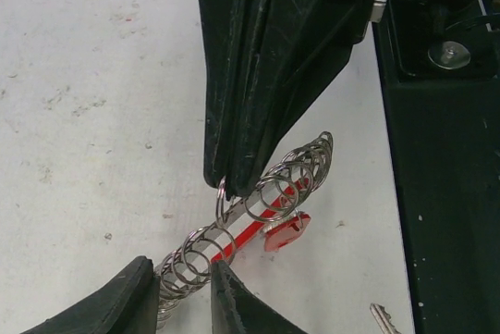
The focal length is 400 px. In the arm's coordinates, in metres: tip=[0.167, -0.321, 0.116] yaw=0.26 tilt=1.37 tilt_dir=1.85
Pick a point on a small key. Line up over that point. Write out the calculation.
Small key: at (385, 326)
Going straight down, the gripper lands at: (185, 278)
Gap right in the picture ~ 0.106 m
Gap up in the picture ~ 0.000 m
Picture right, in the arm's axes = (cos(yaw), sin(yaw)) = (cos(0.26), sin(0.26)) = (0.966, 0.257)
Picture up, in the arm's axes = (-sin(yaw), cos(yaw)) = (-0.257, 0.966)
Move = gap right * picture right + gap up * picture up = 0.106 * (0.966, 0.257) + 0.000 * (-0.257, 0.966) = (0.102, 0.027) m
Goal = tip + move = (0.167, -0.321) + (0.102, 0.027) = (0.269, -0.294) m
Length of the move = sqrt(0.102**2 + 0.027**2) = 0.106 m
Lined up before moving (within 0.02 m)? 0.106 >= 0.02, so no
